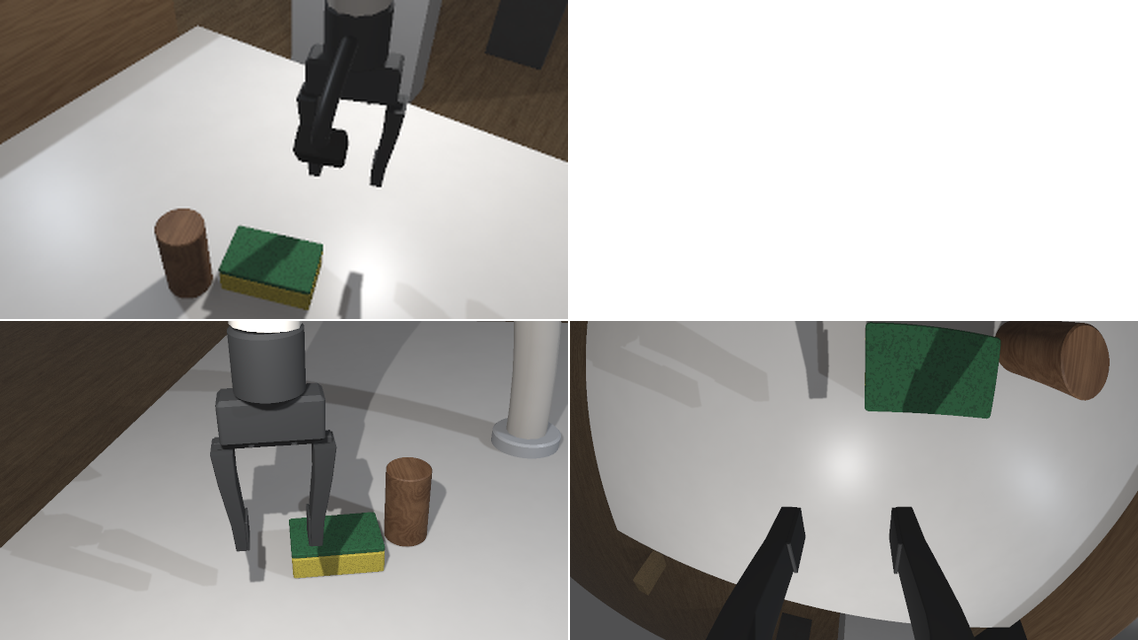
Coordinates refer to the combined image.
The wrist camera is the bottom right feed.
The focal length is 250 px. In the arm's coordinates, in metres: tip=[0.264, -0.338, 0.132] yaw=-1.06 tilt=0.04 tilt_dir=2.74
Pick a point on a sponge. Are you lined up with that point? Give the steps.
Sponge: pixel (930, 370)
Going straight down, the gripper lands at: (853, 453)
Gap right in the picture ≈ 0.056 m
Gap up in the picture ≈ 0.081 m
Picture right, in the arm's axes = (cos(yaw), sin(yaw)) = (cos(-1.06), sin(-1.06)) = (0.489, -0.872)
Picture up, in the arm's axes = (-sin(yaw), cos(yaw)) = (0.872, 0.489)
Move = gap right × picture right + gap up × picture up = 0.056 × (0.489, -0.872) + 0.081 × (0.872, 0.489) = (0.098, -0.009) m
New position = tip + move = (0.264, -0.338) + (0.098, -0.009) = (0.362, -0.347) m
Length of the move = √(0.098² + (-0.009)²) = 0.098 m
Lined up (within 0.02 m)? 0.098 ≥ 0.02, so no
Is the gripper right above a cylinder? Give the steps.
Cylinder: pixel (1056, 354)
Going straight down, the gripper lands at: (853, 453)
Gap right in the picture ≈ 0.121 m
Gap up in the picture ≈ 0.108 m
Picture right, in the arm's axes = (cos(yaw), sin(yaw)) = (cos(-1.06), sin(-1.06)) = (0.489, -0.872)
Picture up, in the arm's axes = (-sin(yaw), cos(yaw)) = (0.872, 0.489)
Move = gap right × picture right + gap up × picture up = 0.121 × (0.489, -0.872) + 0.108 × (0.872, 0.489) = (0.153, -0.053) m
New position = tip + move = (0.264, -0.338) + (0.153, -0.053) = (0.417, -0.391) m
Length of the move = √(0.153² + (-0.053)²) = 0.162 m
Lined up (within 0.02 m)? 0.162 ≥ 0.02, so no
